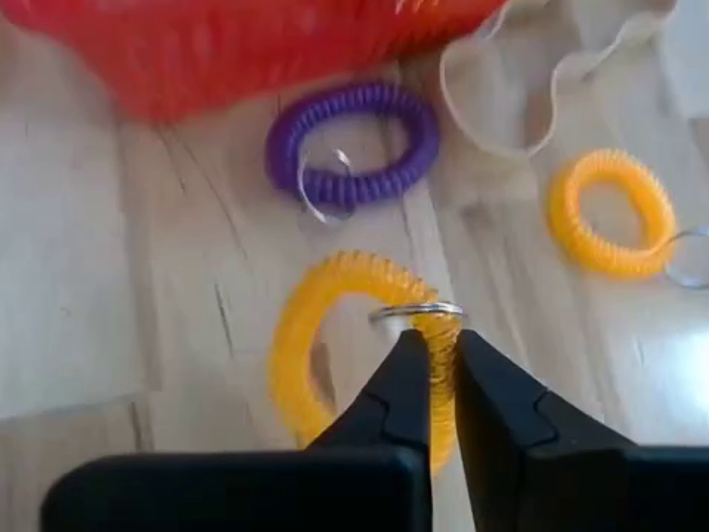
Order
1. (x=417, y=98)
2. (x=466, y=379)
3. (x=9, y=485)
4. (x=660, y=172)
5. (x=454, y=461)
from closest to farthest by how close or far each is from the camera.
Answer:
(x=466, y=379) < (x=9, y=485) < (x=454, y=461) < (x=417, y=98) < (x=660, y=172)

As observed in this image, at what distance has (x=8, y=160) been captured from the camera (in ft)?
0.456

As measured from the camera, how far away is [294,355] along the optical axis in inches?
4.74

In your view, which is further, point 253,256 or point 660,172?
point 660,172

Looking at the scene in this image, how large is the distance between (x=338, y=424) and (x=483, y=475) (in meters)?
0.027

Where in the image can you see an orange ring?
(612,210)

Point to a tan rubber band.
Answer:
[539, 74]

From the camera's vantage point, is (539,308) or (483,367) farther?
(539,308)

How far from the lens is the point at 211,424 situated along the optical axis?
131mm

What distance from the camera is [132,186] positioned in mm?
144

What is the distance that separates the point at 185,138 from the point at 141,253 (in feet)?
0.125

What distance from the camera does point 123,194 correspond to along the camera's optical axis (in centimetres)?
14.3

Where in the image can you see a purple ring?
[350,141]

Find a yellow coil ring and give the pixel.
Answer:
[325, 355]

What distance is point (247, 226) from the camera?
147mm

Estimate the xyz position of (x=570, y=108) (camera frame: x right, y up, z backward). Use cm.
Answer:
(8.8, 6.4, -18.5)

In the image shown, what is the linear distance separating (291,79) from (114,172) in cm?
6.0

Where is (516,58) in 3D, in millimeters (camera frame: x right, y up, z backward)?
(65, 84, -187)

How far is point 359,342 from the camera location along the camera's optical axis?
0.144m

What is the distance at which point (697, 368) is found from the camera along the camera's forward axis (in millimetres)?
165
